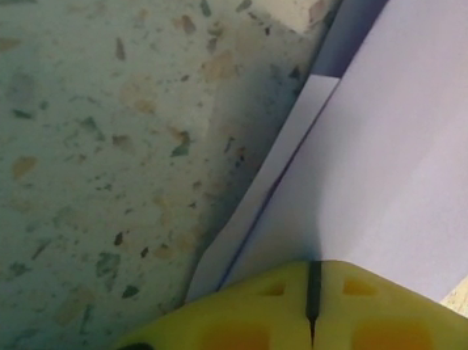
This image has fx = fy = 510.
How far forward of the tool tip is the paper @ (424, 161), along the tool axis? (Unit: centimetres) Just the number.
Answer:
2
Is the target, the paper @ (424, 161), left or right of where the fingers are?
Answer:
right
